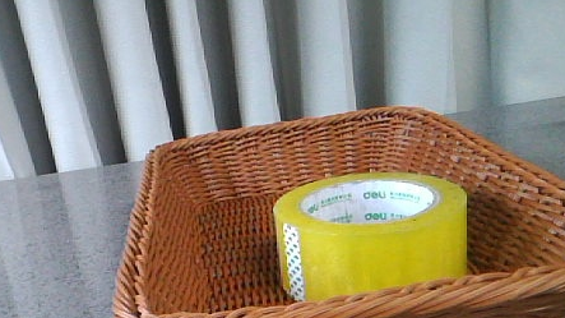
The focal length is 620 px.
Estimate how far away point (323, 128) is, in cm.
54.6
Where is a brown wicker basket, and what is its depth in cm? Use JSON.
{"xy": [554, 249], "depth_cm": 32.8}
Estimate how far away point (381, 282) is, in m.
0.325
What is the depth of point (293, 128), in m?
0.547
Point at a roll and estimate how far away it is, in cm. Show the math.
Location: (378, 230)
Endpoints: (278, 246), (466, 215)
Size in the image = √((466 - 278)² + (246 - 215)²) = 191 px
True size ≈ 10.4 cm
Distance = focal length · true size / size in the image = 620 · 10.4 / 191 = 33.8 cm
